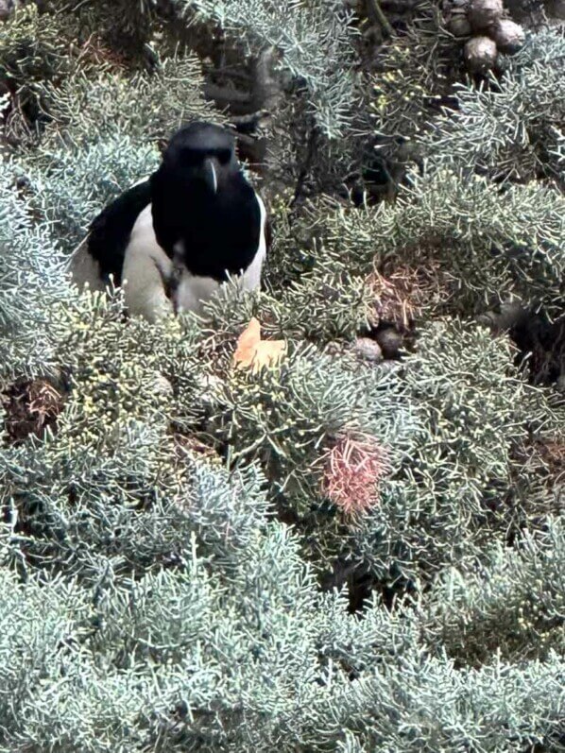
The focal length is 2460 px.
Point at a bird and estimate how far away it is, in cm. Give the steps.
Location: (179, 229)
Edge pixels: (92, 289), (243, 172)
Size in pixels = √((243 − 92)² + (289 − 172)²) = 191 px
Physical size ≈ 12.5 cm
Distance = focal length × physical size ÷ size in pixels = 2460 × 12.5 ÷ 191 = 161.0 cm
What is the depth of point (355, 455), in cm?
139.1
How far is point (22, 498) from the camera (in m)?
1.354
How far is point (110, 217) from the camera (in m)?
1.601
